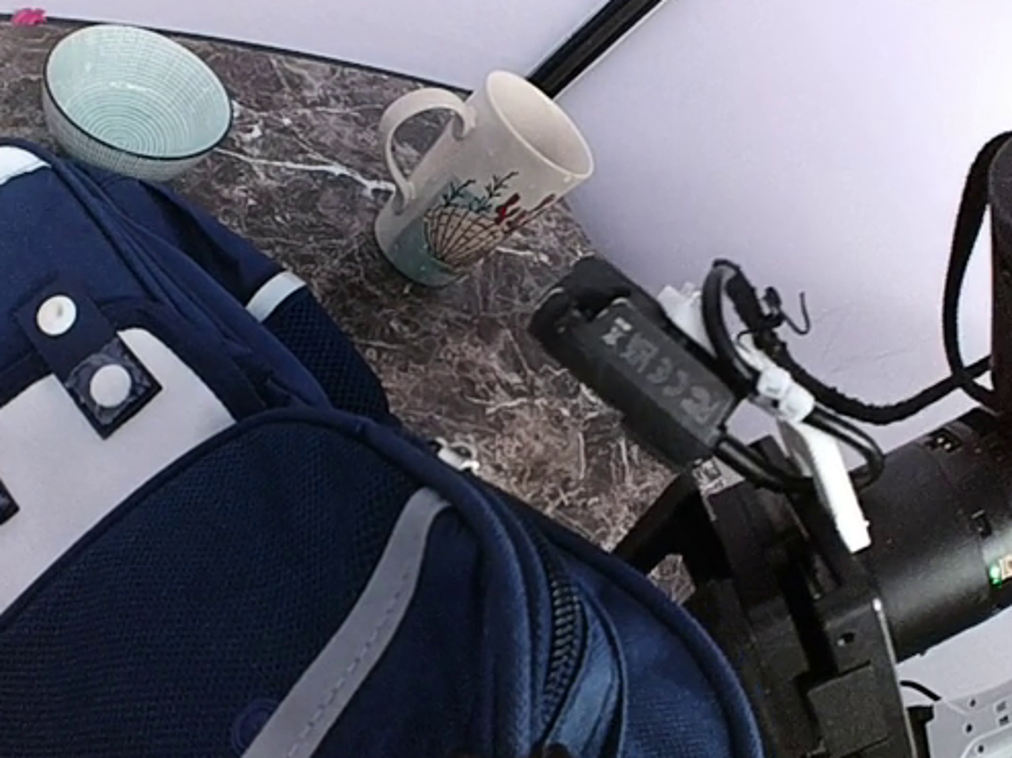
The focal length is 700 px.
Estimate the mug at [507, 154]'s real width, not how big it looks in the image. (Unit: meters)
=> 0.151
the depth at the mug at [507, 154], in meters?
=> 0.400
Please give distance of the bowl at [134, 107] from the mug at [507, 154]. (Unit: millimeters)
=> 225
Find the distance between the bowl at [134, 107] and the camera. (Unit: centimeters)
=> 35.0
